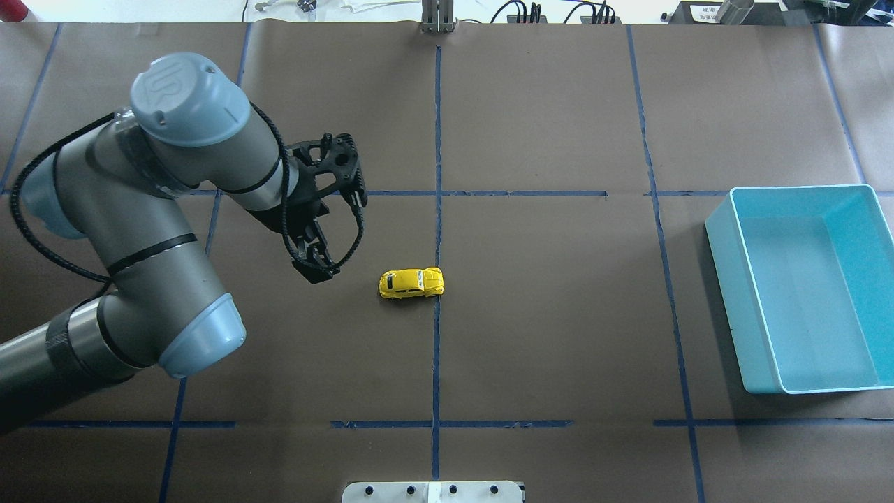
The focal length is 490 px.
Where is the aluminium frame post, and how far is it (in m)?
(437, 16), 0.990 m
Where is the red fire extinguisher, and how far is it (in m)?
(10, 10), 1.140 m
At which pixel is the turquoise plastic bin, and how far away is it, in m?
(805, 273), 0.839 m
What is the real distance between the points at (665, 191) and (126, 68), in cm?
108.3
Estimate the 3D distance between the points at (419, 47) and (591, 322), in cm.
65.4
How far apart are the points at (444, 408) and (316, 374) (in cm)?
21.2
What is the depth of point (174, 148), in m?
0.399
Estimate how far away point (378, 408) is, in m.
0.764
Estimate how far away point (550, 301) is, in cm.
82.5
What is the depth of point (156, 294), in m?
0.404
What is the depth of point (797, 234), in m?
0.867
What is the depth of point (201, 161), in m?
0.413
